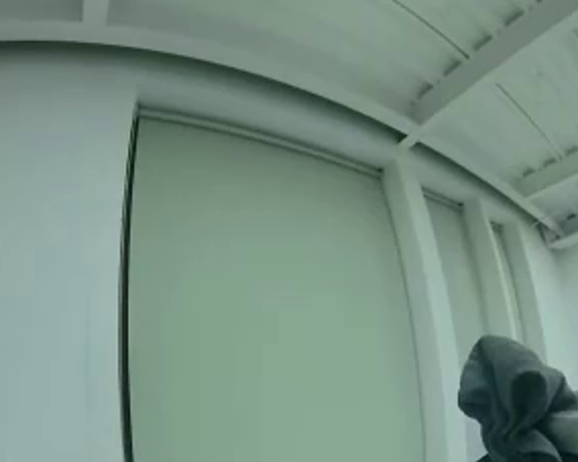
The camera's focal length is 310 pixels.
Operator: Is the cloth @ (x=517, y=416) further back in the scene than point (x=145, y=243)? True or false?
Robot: false
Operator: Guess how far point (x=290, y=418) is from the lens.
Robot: It's roughly 110.2 cm from the lens.
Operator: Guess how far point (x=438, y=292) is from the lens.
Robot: It's roughly 168.3 cm from the lens.
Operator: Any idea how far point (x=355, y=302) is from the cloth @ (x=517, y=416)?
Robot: About 142.7 cm.
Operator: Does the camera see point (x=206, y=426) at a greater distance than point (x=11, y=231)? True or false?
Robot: true
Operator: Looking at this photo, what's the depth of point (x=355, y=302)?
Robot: Approximately 153.6 cm.
